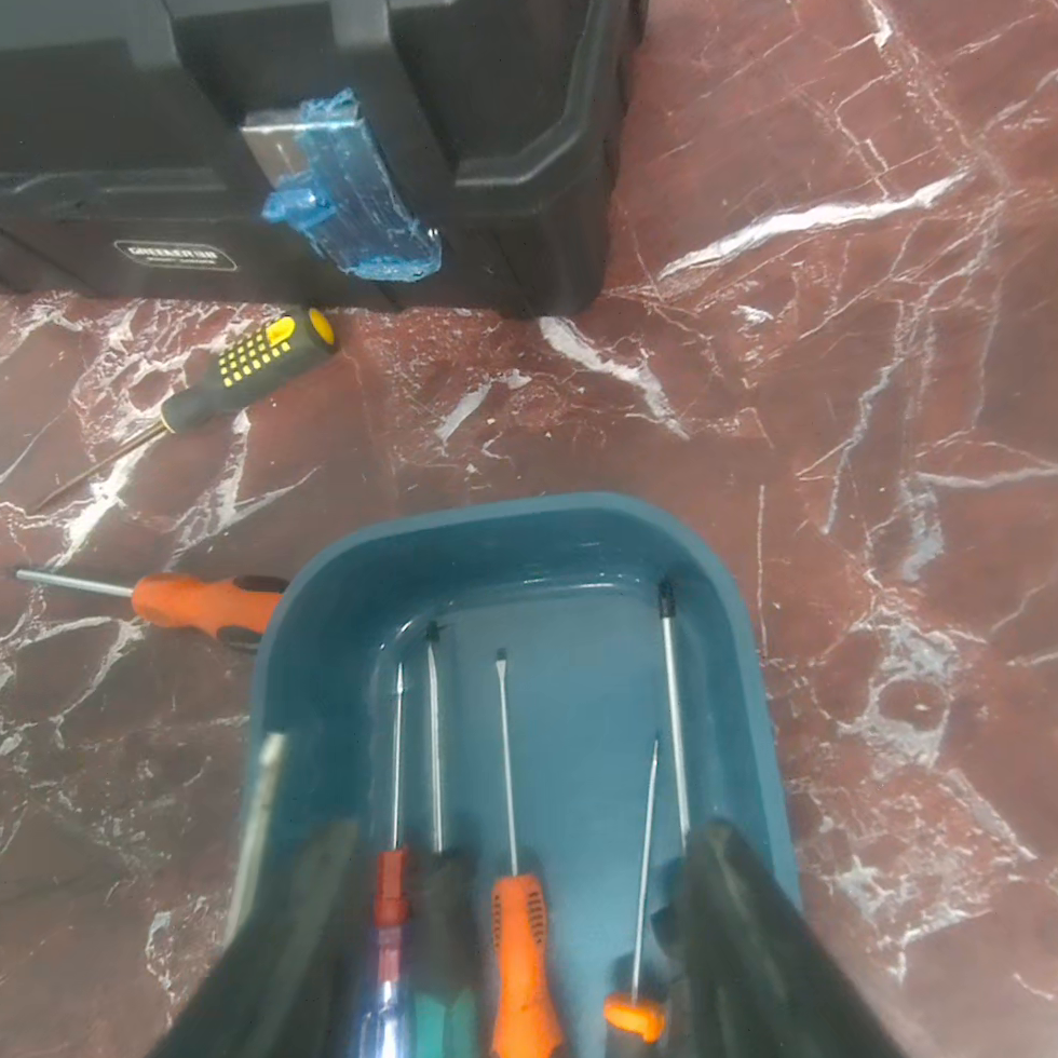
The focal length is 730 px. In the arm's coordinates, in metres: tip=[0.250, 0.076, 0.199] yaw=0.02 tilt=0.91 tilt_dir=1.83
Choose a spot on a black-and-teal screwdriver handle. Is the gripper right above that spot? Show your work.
Black-and-teal screwdriver handle: at (459, 1046)
Where the gripper would land: (667, 810)
Gap right in the picture ≈ -0.069 m
Gap up in the picture ≈ -0.065 m
Picture right, in the arm's axes = (cos(yaw), sin(yaw)) = (cos(0.02), sin(0.02)) = (1.000, 0.020)
Picture up, in the arm's axes = (-sin(yaw), cos(yaw)) = (-0.020, 1.000)
Move = gap right × picture right + gap up × picture up = -0.069 × (1.000, 0.020) + (-0.065) × (-0.020, 1.000) = (-0.068, -0.066) m
New position = tip + move = (0.250, 0.076) + (-0.068, -0.066) = (0.182, 0.010) m
Distance to move = √((-0.068)² + (-0.066)²) = 0.095 m
Lined up (within 0.02 m)? 0.095 ≥ 0.02, so no
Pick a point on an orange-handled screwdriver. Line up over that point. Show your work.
Orange-handled screwdriver: at (228, 609)
Where the gripper would land: (667, 810)
Gap right in the picture ≈ -0.173 m
Gap up in the picture ≈ 0.068 m
Picture right, in the arm's axes = (cos(yaw), sin(yaw)) = (cos(0.02), sin(0.02)) = (1.000, 0.020)
Picture up, in the arm's axes = (-sin(yaw), cos(yaw)) = (-0.020, 1.000)
Move = gap right × picture right + gap up × picture up = -0.173 × (1.000, 0.020) + 0.068 × (-0.020, 1.000) = (-0.174, 0.065) m
New position = tip + move = (0.250, 0.076) + (-0.174, 0.065) = (0.076, 0.141) m
Distance to move = √((-0.174)² + 0.065²) = 0.186 m
Lined up before the move (within 0.02 m)? 0.186 ≥ 0.02, so no
